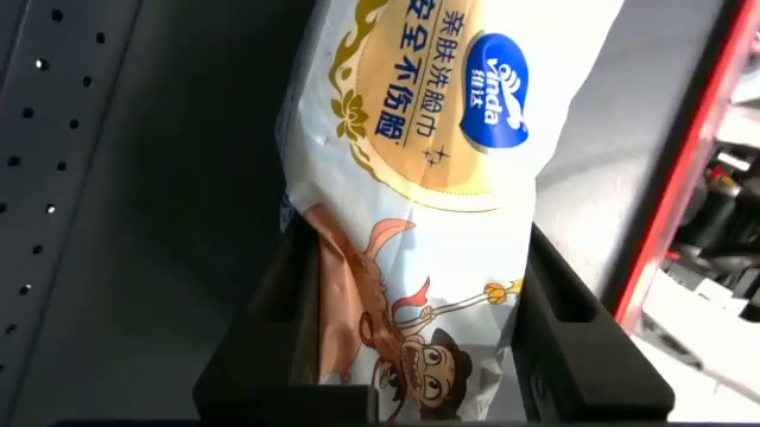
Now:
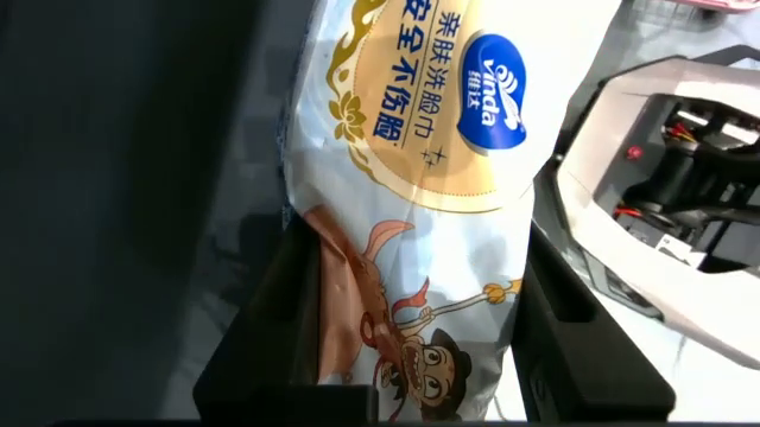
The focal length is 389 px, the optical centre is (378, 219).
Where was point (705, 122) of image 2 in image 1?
[747, 166]
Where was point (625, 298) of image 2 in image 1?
[659, 341]
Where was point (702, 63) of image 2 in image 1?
[747, 107]
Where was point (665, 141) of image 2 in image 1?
[707, 184]
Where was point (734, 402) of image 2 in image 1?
out of view
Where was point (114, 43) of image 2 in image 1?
[219, 96]
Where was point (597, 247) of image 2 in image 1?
hidden
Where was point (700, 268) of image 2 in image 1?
[741, 316]
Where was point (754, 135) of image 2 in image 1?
out of view
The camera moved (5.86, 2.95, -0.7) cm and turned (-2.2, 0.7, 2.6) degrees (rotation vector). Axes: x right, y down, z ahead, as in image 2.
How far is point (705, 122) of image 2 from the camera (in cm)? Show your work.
Same point in image 1: (747, 166)
Lens distortion: small
With the camera's turn undone = (747, 166) rotated by (2.2, -0.7, -2.6) degrees = (737, 135)
Shift in x = 737 - 705 = 32 px
Pixels from centre = 737 - 378 = 359 px
Depth = (focal length * move right - pixels from centre * move ahead) / shift = (389 * 5.86 - 359 * (-0.7)) / 32 = (2279.54 - (-251.3)) / 32 = 2530.84 / 32 = 79.1 cm
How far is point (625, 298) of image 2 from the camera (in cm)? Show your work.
Same point in image 1: (659, 341)
Lens distortion: small
With the camera's turn undone = (659, 341) rotated by (2.2, -0.7, -2.6) degrees = (654, 311)
Shift in x = 654 - 625 = 29 px
Pixels from centre = 654 - 378 = 276 px
Depth = (focal length * move right - pixels from centre * move ahead) / shift = (389 * 5.86 - 276 * (-0.7)) / 29 = (2279.54 - (-193.2)) / 29 = 2472.74 / 29 = 85.3 cm
